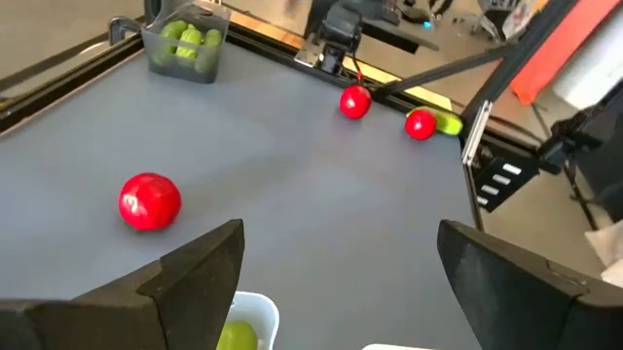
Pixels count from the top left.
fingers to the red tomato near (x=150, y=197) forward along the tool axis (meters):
0.23
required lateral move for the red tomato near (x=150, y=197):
left
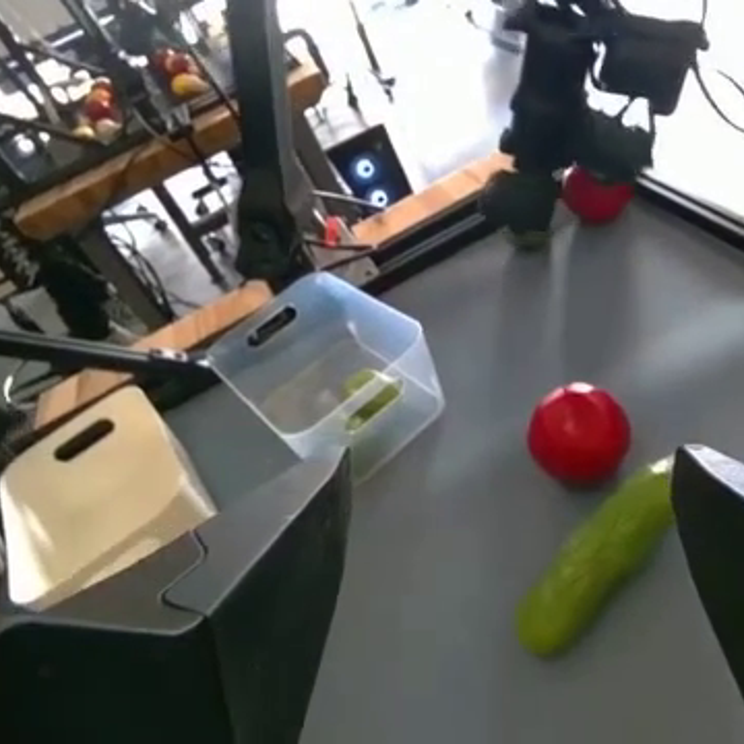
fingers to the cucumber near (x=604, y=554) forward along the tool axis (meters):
0.24
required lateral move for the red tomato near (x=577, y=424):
right
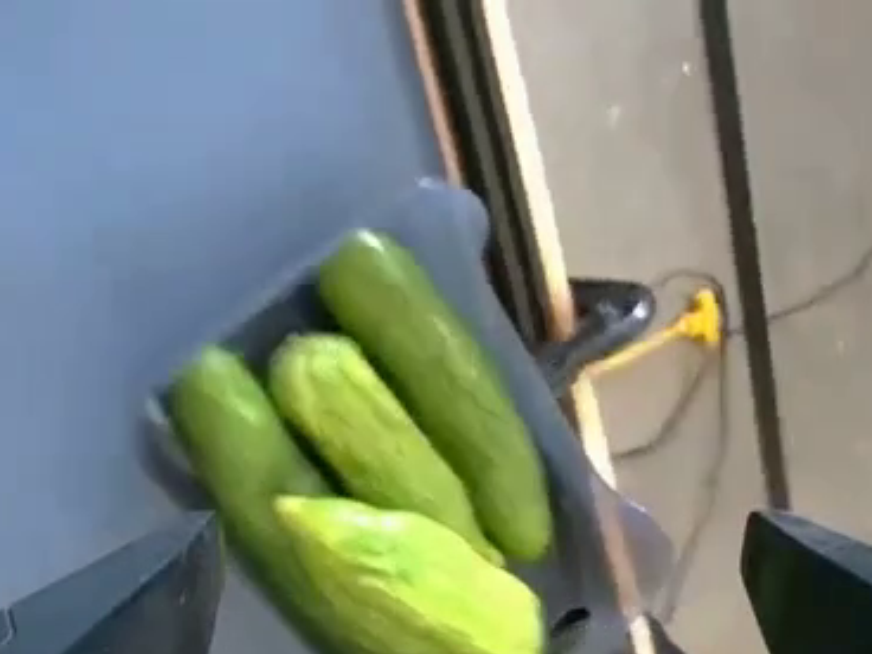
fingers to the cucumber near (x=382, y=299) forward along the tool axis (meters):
0.17
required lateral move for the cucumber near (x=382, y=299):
left
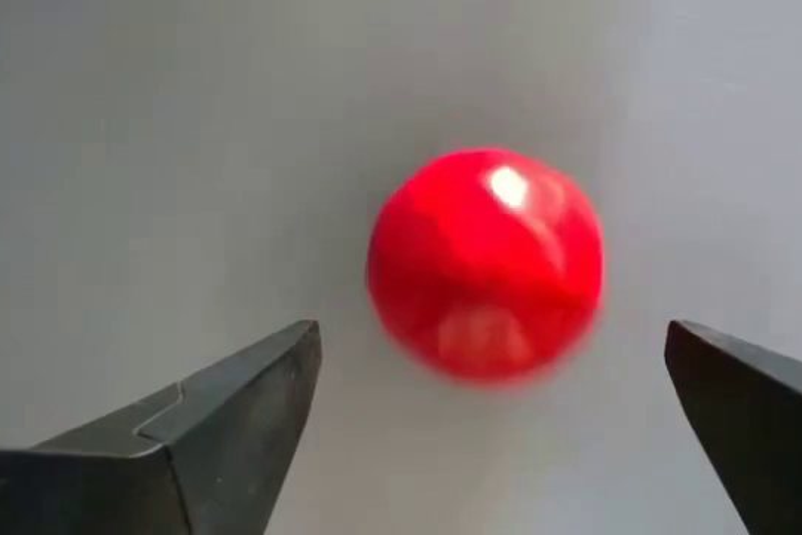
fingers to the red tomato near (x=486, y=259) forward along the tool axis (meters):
0.04
